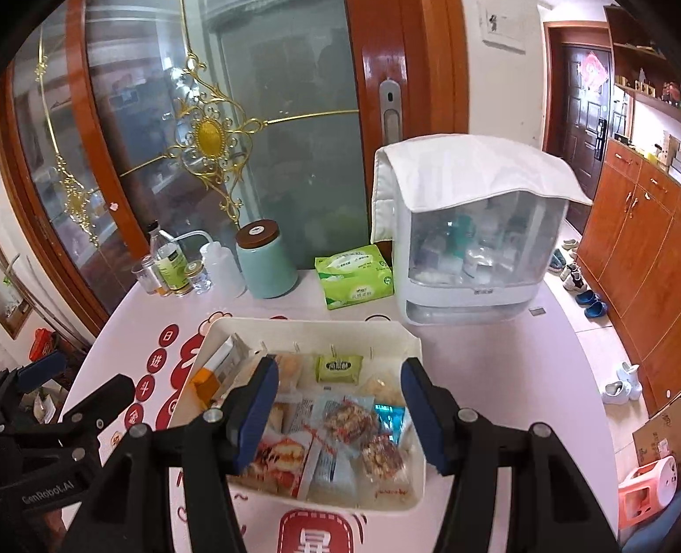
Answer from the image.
> Tell me how far into the scene point column 226, row 381 sits, measured from the camera.
(A) 25.8 inches (B) 14.3 inches
B
> From where this photo was taken, how far away is point column 378, row 117?
(A) 27.3 inches (B) 9.1 inches (C) 47.4 inches (D) 15.7 inches
D
> Point column 519, row 361 and point column 150, row 146: how much farther off is the second one?
(A) 3.0 inches (B) 5.0 inches
A
> Work out how far point column 438, row 291 is from the camera's viewpoint.
(A) 14.1 inches (B) 30.4 inches (C) 6.6 inches
A
> the depth at point column 300, row 157?
(A) 34.6 inches (B) 18.5 inches
B
> Give me the depth of point column 317, row 141.
(A) 11.4 inches (B) 42.3 inches (C) 27.3 inches (D) 17.6 inches
D
> What is the true 3D distance from point column 150, row 146 to point column 519, row 361?
(A) 16.3 inches (B) 33.0 inches (C) 8.1 inches
B
